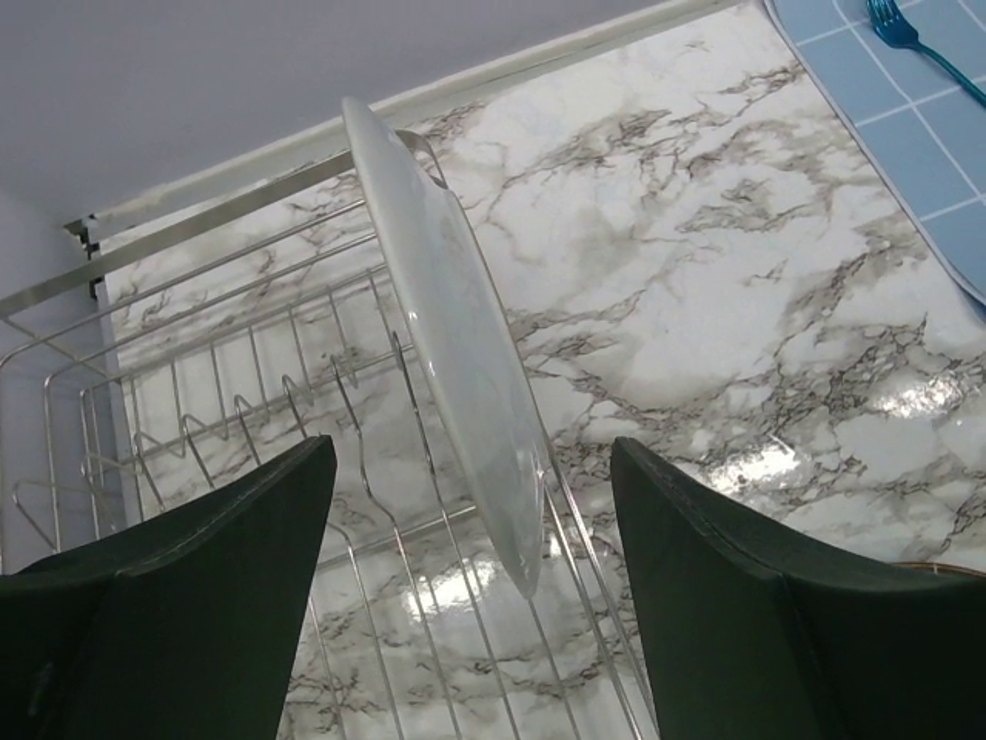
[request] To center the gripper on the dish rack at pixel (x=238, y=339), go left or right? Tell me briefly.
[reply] The dish rack? left.
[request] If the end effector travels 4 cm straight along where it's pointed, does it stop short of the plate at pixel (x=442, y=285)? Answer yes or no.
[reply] Yes.
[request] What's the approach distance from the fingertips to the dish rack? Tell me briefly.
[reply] 20.8 cm forward.
